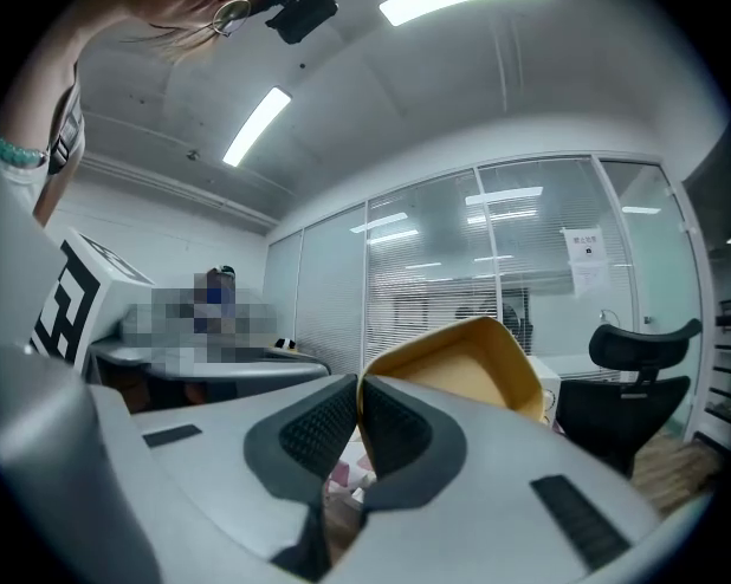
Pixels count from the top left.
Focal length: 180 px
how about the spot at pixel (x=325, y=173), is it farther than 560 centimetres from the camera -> no
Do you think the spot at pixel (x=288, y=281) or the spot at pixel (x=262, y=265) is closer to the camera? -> The spot at pixel (x=288, y=281) is in front.
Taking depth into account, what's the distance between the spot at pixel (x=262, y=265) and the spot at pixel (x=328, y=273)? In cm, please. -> ~184 centimetres
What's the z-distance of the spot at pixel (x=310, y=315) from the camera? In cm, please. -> It's roughly 205 centimetres from the lens.
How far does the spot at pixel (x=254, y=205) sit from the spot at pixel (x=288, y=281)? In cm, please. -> They're about 179 centimetres apart.
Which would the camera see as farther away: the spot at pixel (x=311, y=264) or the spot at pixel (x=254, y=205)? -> The spot at pixel (x=254, y=205) lies farther out.
